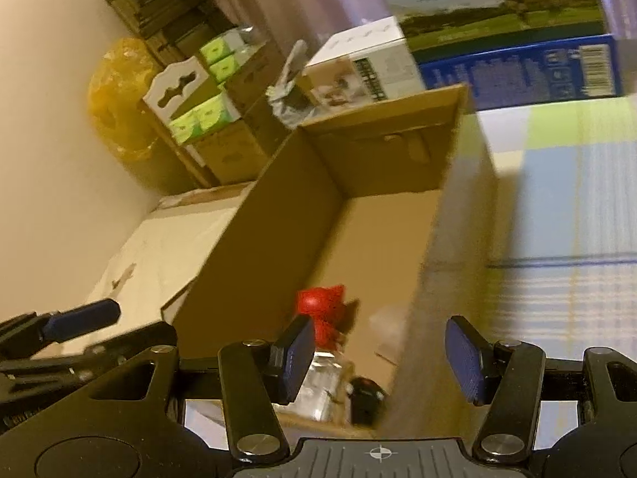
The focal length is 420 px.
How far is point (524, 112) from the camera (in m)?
0.535
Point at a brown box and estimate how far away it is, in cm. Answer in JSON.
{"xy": [376, 200], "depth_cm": 52.6}
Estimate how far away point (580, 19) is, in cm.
42.5
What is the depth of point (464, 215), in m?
0.328
